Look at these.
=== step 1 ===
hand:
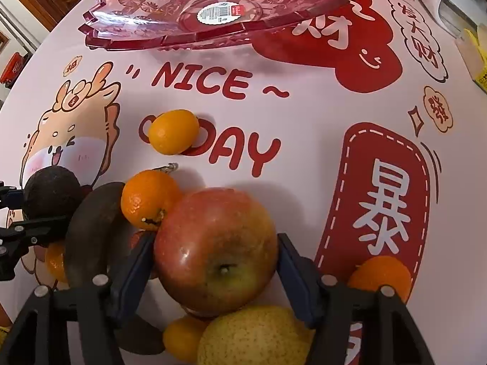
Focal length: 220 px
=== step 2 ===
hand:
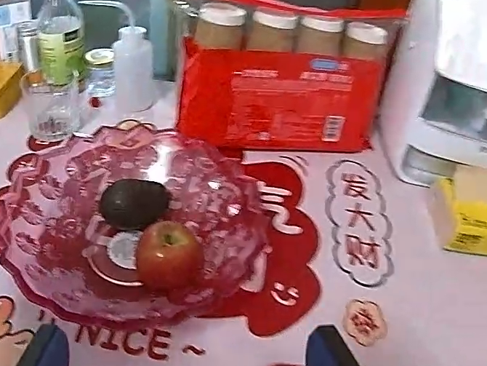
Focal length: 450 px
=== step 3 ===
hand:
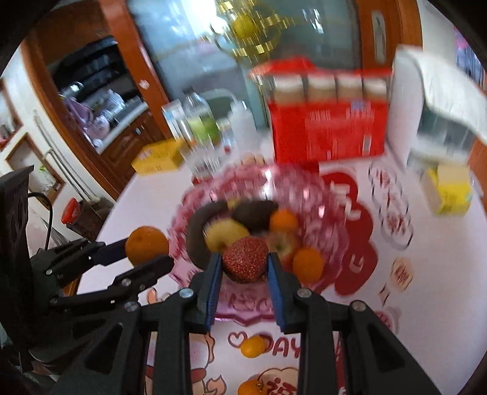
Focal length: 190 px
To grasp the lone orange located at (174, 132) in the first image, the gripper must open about 0.037 m.
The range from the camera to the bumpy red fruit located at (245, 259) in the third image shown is 0.108 m.
